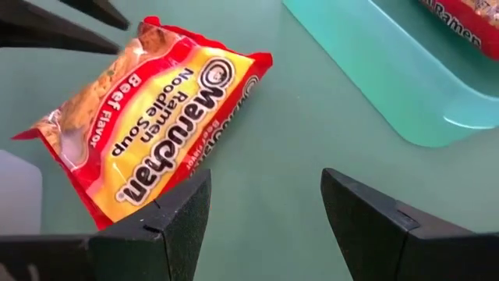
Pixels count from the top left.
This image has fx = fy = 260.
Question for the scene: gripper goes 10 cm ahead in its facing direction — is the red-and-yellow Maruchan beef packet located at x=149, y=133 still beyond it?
No.

